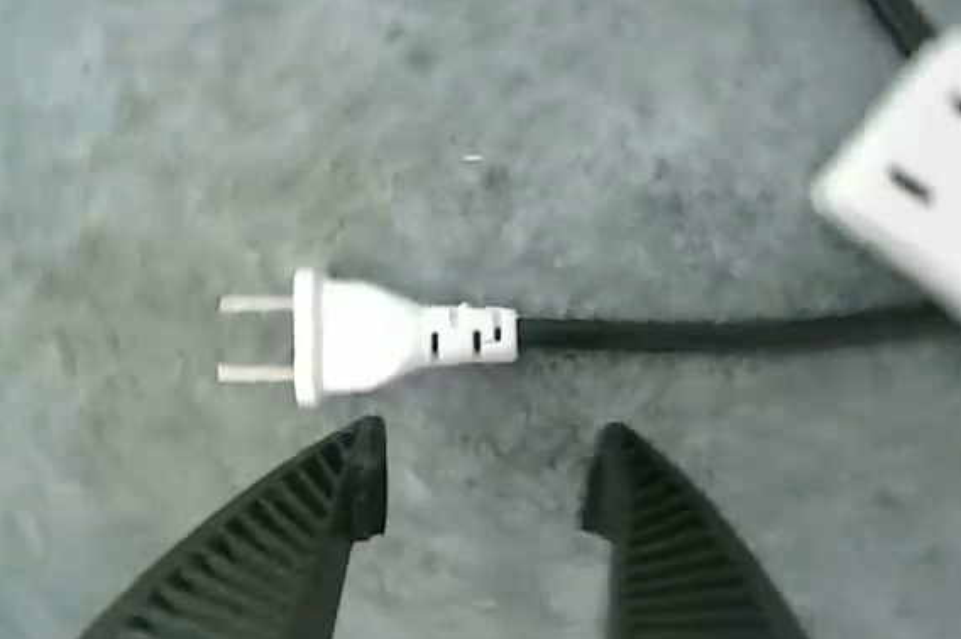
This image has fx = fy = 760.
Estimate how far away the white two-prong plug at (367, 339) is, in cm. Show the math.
Physical size ≈ 1.9 cm
Endpoints: (367, 283), (367, 391)
Size in the image = 391 - 283 = 108 px
Distance = focal length · physical size / size in the image = 760 · 1.9 / 108 = 13.4 cm
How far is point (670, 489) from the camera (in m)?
0.110
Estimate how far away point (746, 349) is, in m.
0.135
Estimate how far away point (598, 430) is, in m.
0.140
